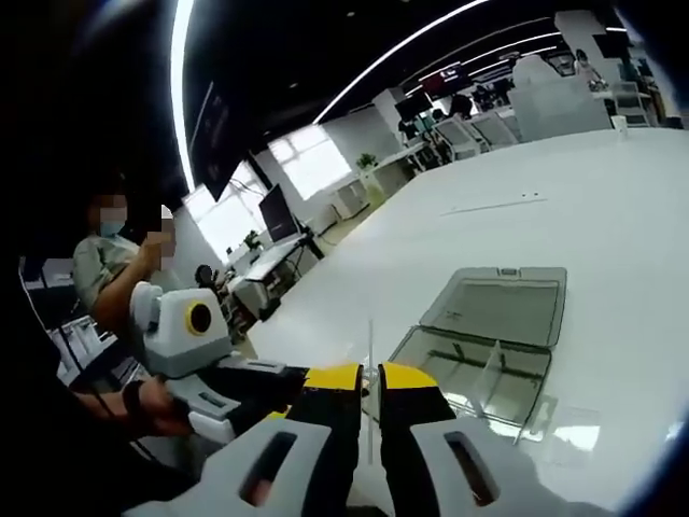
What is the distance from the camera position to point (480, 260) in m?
0.352

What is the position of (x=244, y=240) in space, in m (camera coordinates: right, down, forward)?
(-1.544, -0.293, 2.703)

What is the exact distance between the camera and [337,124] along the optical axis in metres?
5.068

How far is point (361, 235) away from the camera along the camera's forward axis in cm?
86.8

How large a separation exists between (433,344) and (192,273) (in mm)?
4785

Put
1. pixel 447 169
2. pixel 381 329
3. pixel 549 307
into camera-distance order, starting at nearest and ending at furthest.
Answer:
pixel 549 307, pixel 381 329, pixel 447 169

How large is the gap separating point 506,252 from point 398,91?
250.47 inches

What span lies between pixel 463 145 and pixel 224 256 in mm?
4395

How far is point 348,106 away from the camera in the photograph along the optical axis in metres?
4.873

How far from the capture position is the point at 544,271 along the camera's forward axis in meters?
0.211

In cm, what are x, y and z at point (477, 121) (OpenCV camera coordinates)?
(94.8, -116.8, 143.1)

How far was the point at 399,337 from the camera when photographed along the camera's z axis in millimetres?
321

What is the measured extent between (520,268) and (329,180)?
5.324m

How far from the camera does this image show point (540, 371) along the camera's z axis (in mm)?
144

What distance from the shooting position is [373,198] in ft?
14.565

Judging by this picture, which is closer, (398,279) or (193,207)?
(398,279)

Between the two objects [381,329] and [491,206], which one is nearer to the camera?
[381,329]

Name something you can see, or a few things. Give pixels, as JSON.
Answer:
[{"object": "white table", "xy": [603, 183]}, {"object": "thin clear divider", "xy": [370, 355]}, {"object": "open clear fixture", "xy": [490, 345]}]
